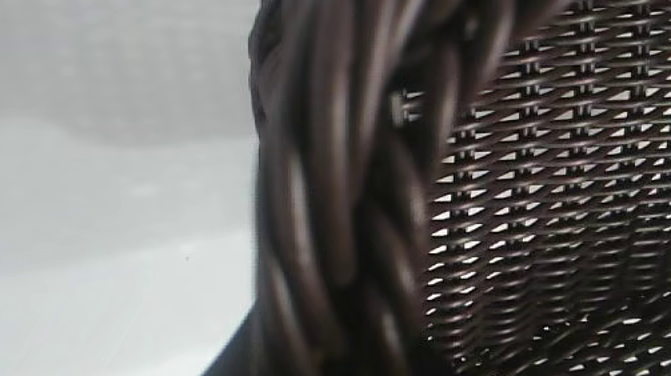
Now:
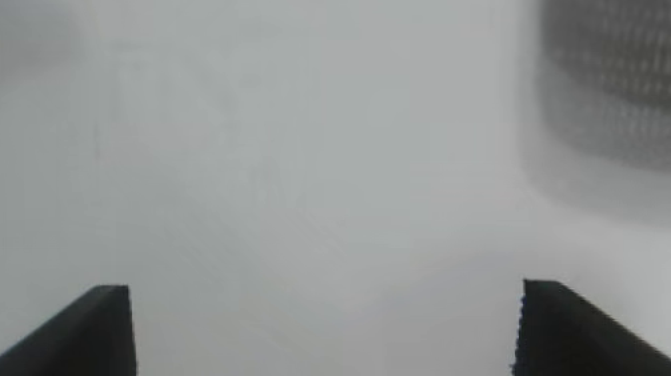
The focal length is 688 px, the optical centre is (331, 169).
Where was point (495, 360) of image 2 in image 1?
out of view
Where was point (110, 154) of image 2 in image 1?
out of view
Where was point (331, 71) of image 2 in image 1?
out of view
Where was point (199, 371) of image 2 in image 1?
out of view
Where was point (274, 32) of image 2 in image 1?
out of view
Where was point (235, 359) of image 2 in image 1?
out of view
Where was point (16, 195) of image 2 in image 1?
out of view
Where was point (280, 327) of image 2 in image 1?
out of view
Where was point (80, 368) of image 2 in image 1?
on the gripper
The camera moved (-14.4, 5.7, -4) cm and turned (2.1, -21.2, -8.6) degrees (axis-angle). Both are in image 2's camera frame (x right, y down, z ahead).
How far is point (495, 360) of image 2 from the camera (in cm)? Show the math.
Match in image 1: out of view, so can't triangulate
Depth by eye ≈ 35.0 cm
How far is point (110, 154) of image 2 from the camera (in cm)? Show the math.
Match in image 1: out of view, so can't triangulate
Depth by eye ≈ 32.9 cm
